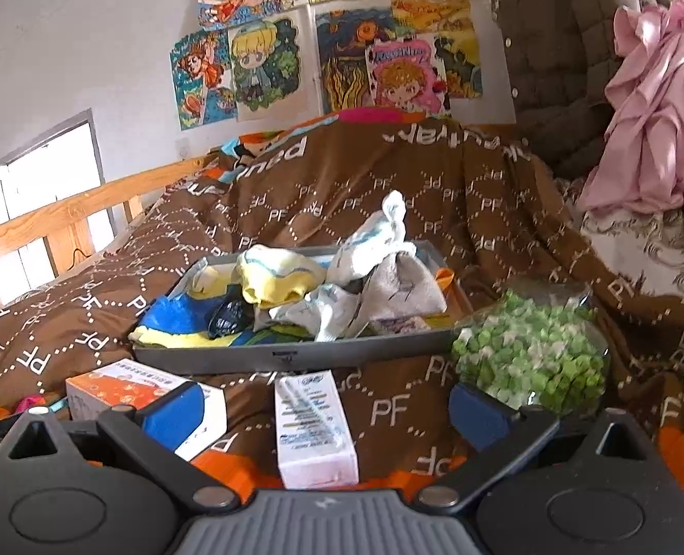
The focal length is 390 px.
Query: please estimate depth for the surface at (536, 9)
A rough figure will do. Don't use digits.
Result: six hundred fifty-six millimetres
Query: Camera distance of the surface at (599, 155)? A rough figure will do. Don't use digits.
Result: six hundred thirty-one millimetres
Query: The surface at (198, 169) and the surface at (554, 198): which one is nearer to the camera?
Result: the surface at (554, 198)
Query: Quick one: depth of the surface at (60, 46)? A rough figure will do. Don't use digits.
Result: one thousand two hundred twenty-six millimetres
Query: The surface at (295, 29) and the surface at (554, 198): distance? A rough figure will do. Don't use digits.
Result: one thousand five millimetres
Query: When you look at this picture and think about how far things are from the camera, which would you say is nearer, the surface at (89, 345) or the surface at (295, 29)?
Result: the surface at (89, 345)
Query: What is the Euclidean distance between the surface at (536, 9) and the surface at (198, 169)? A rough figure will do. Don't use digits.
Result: one thousand fifty-eight millimetres
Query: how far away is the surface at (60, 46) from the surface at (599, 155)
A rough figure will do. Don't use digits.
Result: two thousand one hundred forty-eight millimetres
